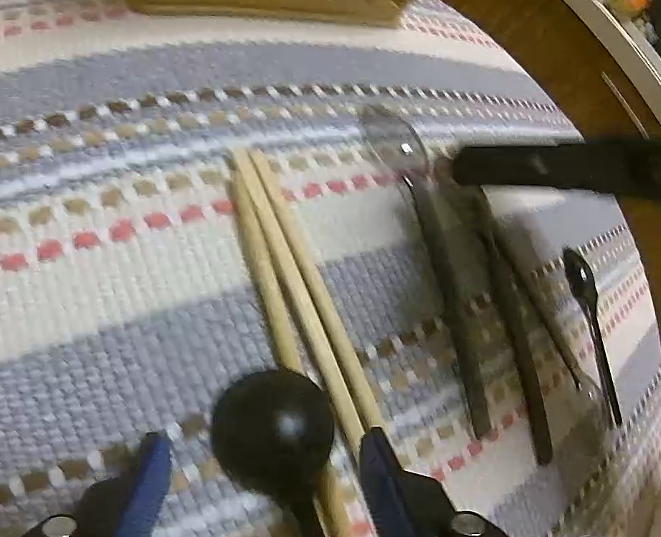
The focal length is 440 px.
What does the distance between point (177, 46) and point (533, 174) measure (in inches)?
6.42

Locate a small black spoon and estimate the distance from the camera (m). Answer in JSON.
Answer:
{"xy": [590, 317], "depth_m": 0.250}

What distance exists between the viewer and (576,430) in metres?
0.208

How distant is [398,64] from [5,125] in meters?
0.219

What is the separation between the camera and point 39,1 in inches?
6.18

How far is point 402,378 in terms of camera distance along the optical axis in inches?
6.44

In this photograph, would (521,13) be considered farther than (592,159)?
Yes

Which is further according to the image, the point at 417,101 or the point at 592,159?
the point at 417,101

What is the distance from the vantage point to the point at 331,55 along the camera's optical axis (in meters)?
0.227

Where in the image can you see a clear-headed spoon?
[439,259]

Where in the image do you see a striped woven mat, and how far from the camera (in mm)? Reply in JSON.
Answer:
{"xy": [16, 288], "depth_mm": 111}

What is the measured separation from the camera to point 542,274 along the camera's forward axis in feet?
0.787

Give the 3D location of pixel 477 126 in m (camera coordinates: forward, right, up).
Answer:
(0.269, 0.098, 0.094)

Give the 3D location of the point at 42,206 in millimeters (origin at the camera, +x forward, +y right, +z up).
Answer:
(124, -94, 24)

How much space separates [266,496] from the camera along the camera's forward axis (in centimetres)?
12.2

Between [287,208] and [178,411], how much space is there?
85 mm

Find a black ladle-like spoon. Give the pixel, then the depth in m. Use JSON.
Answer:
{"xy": [272, 424], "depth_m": 0.119}

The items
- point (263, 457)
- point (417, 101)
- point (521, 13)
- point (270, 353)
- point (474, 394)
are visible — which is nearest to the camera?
point (263, 457)

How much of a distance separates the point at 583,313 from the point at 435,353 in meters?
0.143

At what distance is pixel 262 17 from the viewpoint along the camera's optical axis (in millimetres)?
215

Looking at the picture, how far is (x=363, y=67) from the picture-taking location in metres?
0.236
